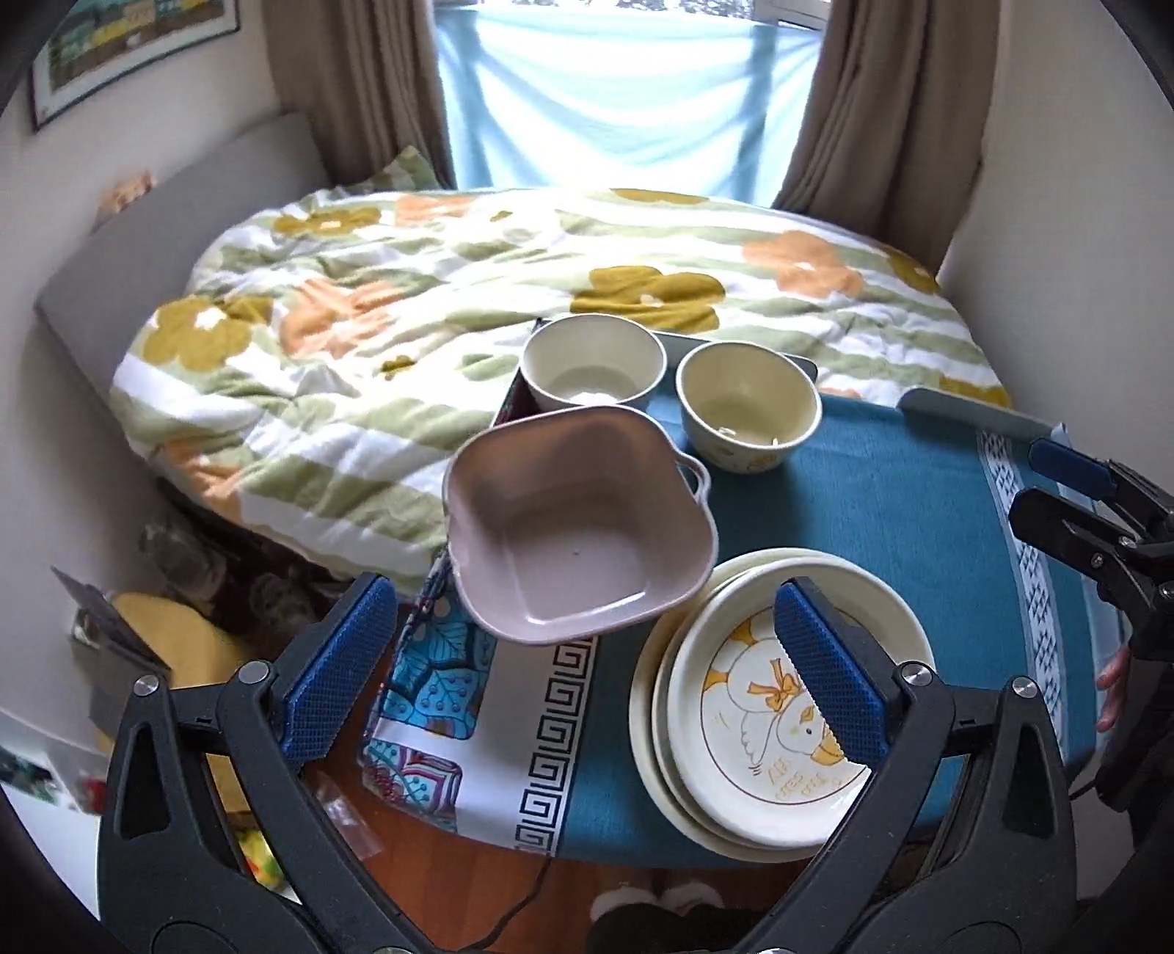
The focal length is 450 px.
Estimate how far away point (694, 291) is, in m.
0.856
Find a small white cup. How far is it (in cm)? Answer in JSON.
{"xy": [580, 359], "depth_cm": 41.9}
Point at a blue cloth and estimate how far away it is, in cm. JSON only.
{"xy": [552, 97], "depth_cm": 114.3}
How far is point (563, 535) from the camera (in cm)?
32.8
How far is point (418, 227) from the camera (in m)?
1.022
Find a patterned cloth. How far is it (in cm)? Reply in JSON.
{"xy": [344, 336], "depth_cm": 79.7}
